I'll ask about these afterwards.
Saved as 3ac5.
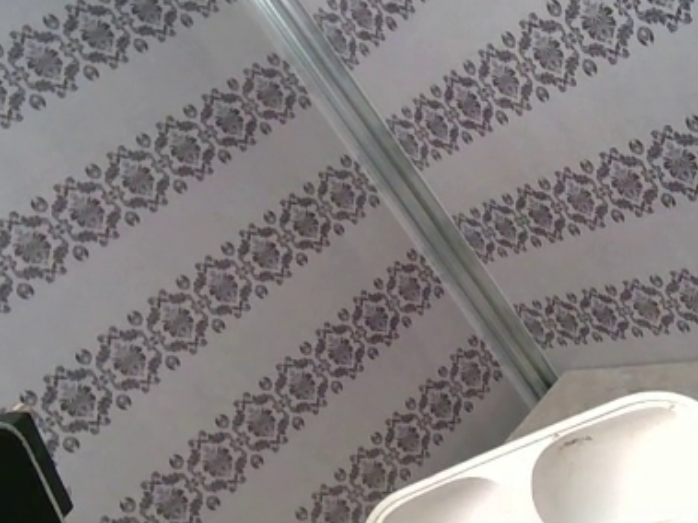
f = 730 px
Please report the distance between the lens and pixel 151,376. Looking through the camera, pixel 151,376 is about 72.5 cm away.
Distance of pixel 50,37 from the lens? In camera coordinates, pixel 50,37 has a depth of 74.0 cm.
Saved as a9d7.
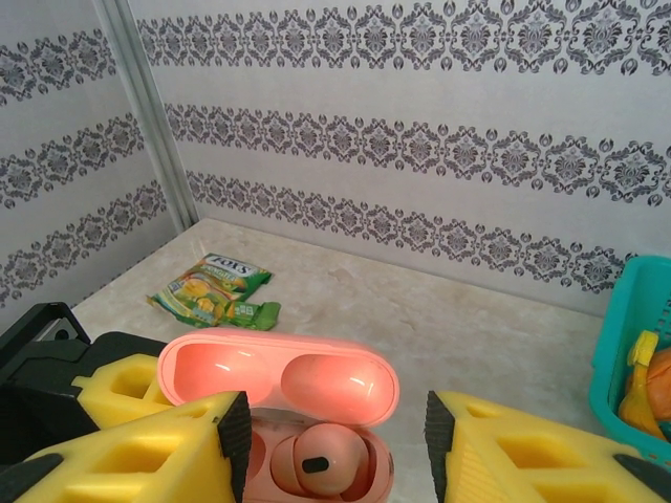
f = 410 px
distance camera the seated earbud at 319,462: The seated earbud at 319,462 is at a depth of 9.7 cm.
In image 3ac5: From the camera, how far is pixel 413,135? The camera is separated from pixel 413,135 by 82.9 cm.
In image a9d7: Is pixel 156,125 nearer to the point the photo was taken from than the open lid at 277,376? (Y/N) N
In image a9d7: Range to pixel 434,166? The camera's distance to pixel 434,166 comes out to 55.4 cm.
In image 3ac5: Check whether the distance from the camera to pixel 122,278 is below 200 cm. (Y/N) Y
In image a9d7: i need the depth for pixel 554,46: Pixel 554,46 is at a depth of 41.6 cm.
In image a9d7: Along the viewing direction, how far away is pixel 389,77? The camera sees pixel 389,77 at a depth of 51.9 cm.
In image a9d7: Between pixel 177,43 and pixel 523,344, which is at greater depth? Seen from the camera, of pixel 177,43 and pixel 523,344 the further one is pixel 177,43.
